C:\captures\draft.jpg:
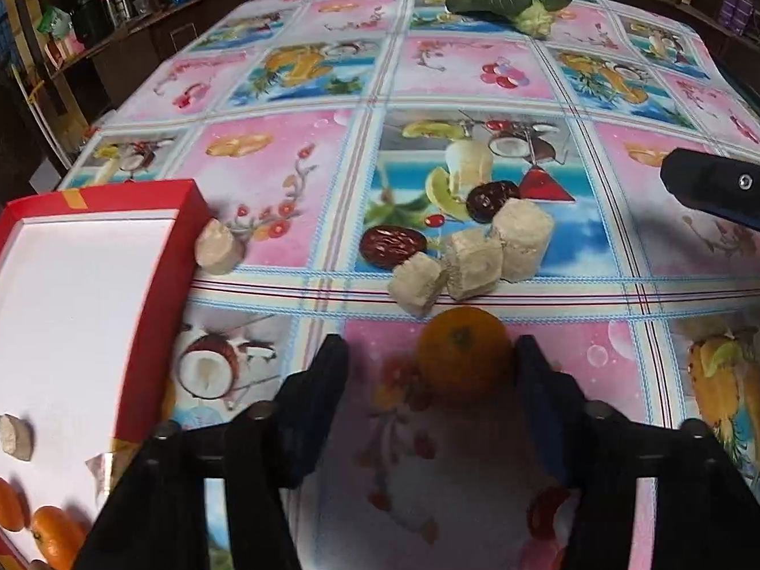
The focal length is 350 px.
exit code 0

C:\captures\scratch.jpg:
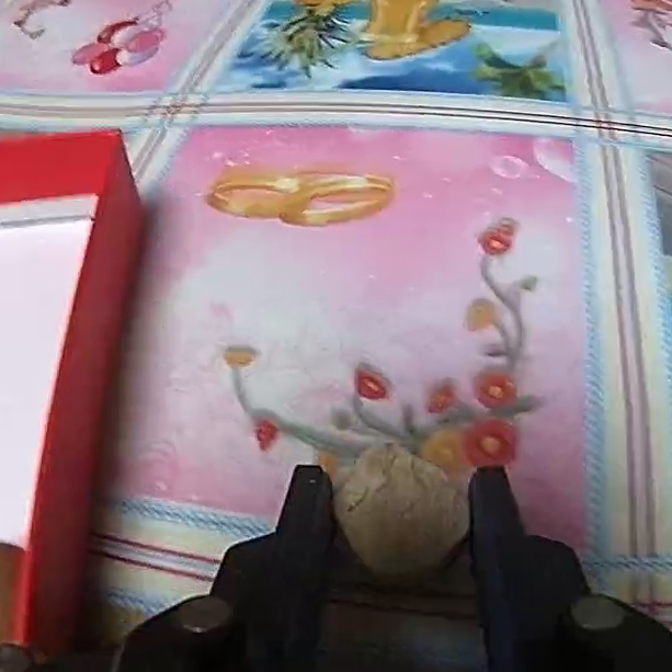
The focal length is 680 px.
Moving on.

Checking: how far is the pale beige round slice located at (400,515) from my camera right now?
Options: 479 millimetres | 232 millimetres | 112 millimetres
112 millimetres
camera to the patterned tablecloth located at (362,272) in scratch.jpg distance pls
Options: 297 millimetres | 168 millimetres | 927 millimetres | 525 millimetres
168 millimetres
